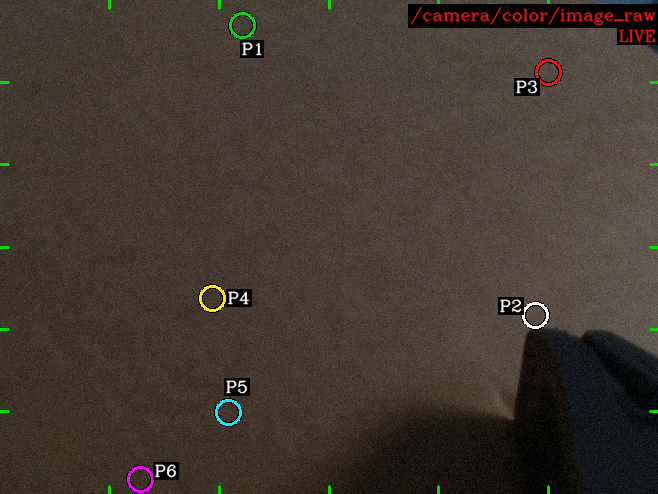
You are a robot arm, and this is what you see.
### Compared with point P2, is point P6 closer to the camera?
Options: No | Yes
Yes

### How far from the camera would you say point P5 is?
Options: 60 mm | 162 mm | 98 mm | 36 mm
162 mm

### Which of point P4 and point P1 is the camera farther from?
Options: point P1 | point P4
point P1

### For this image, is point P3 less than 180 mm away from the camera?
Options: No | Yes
No

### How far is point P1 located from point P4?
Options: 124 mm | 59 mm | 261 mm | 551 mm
124 mm

